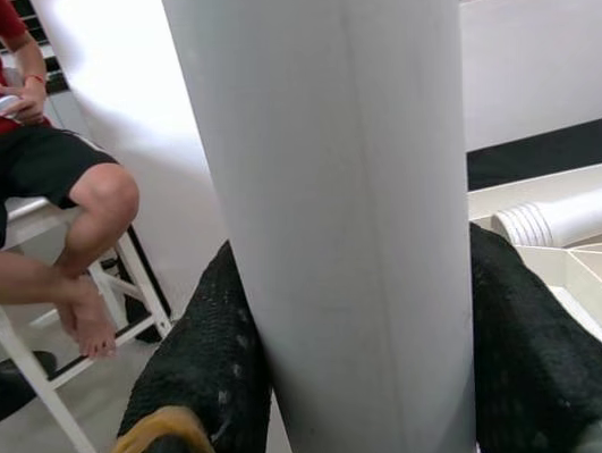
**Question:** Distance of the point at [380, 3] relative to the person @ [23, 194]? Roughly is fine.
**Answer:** 114 cm

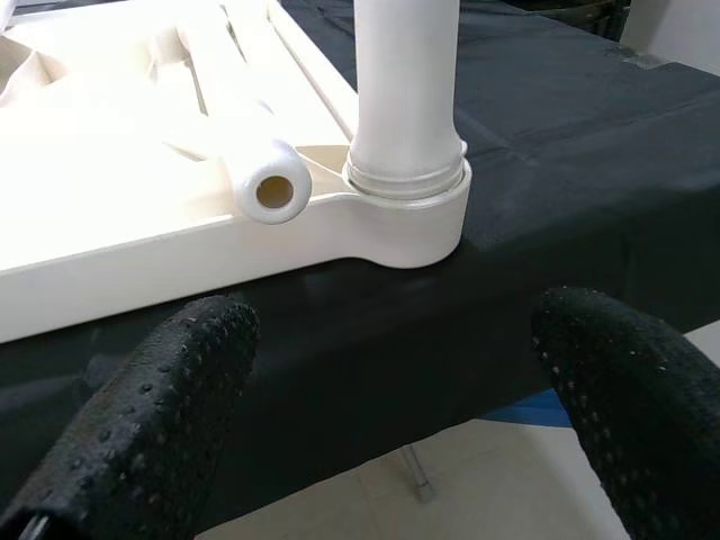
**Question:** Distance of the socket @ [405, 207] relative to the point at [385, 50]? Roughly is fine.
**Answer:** 6 cm

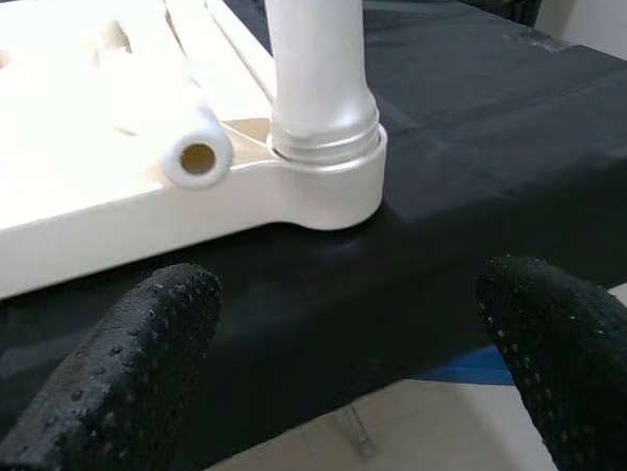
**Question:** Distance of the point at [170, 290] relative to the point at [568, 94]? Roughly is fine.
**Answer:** 32 cm

